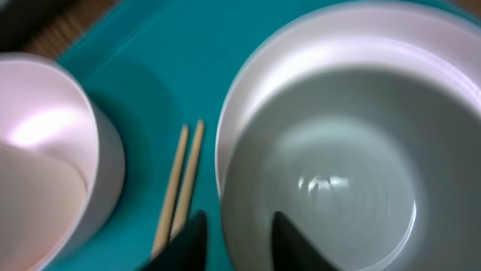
Query: How big a vertical shift, in the tool frame, aims the gripper at the teal tray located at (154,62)? Roughly is fine.
Result: Up 45 mm.
Query: Sideways adjustment for the teal tray? Roughly is fine.
Result: Left 63 mm.
